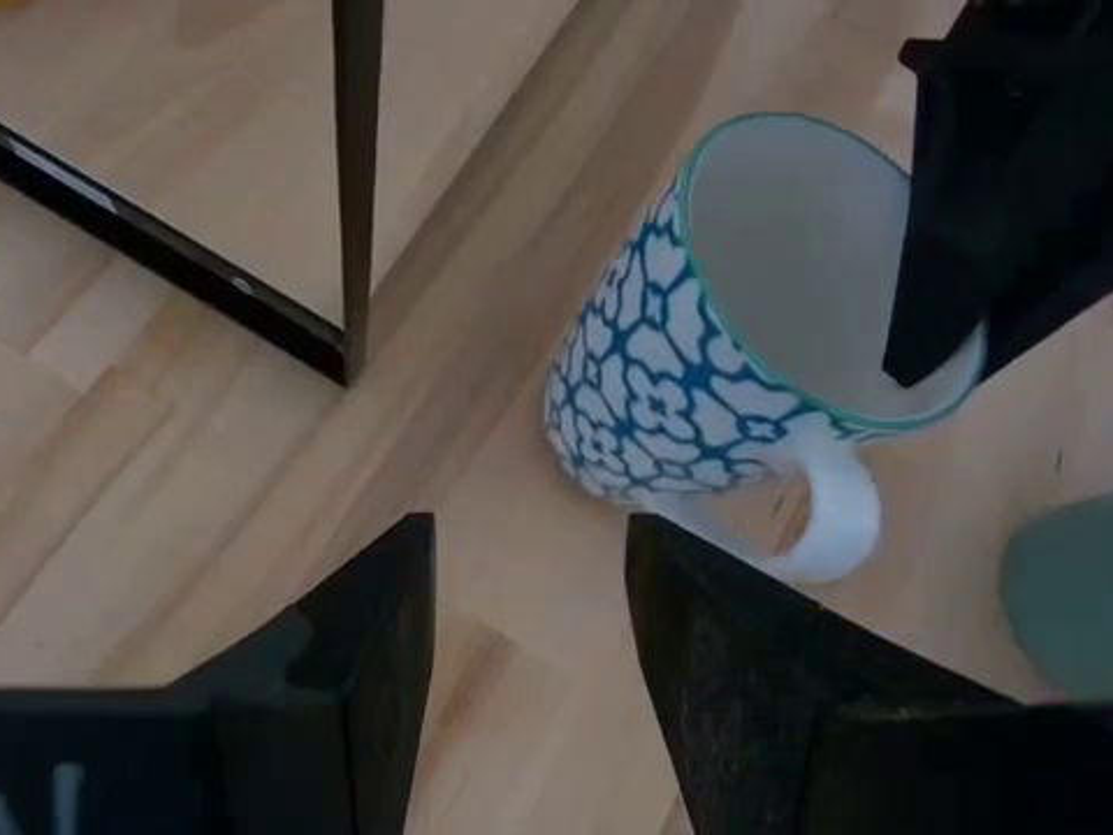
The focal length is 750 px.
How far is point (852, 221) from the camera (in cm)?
18.4
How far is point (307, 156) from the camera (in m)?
0.23
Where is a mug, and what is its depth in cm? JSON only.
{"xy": [719, 386], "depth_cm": 16.6}
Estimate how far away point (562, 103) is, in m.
0.31
